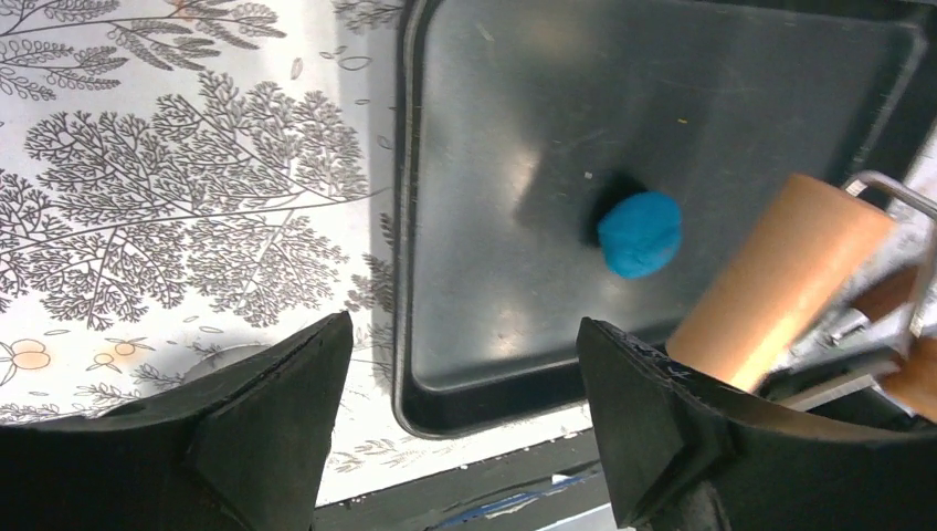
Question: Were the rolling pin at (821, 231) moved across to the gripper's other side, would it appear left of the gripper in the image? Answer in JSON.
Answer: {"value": "yes"}

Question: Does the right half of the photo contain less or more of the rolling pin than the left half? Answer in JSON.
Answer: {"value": "more"}

